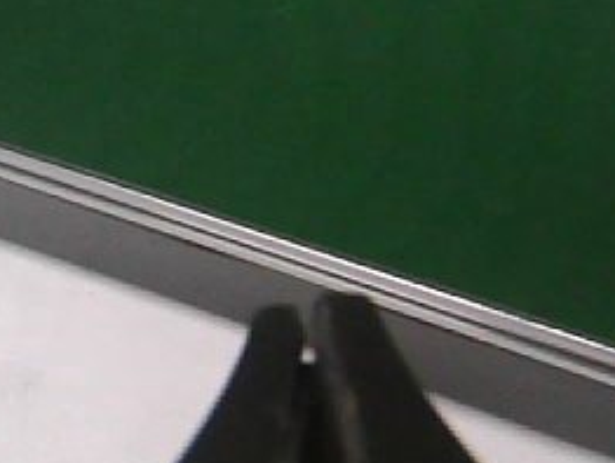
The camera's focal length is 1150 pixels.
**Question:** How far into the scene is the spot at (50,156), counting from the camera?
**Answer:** Approximately 36.7 cm.

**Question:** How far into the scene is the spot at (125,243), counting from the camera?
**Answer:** Approximately 39.0 cm.

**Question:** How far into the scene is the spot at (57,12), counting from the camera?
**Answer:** Approximately 39.7 cm.

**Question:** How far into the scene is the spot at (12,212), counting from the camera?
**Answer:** Approximately 40.6 cm.

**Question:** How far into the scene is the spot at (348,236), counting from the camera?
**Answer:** Approximately 34.5 cm.

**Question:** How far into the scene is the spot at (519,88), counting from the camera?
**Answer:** Approximately 36.6 cm.

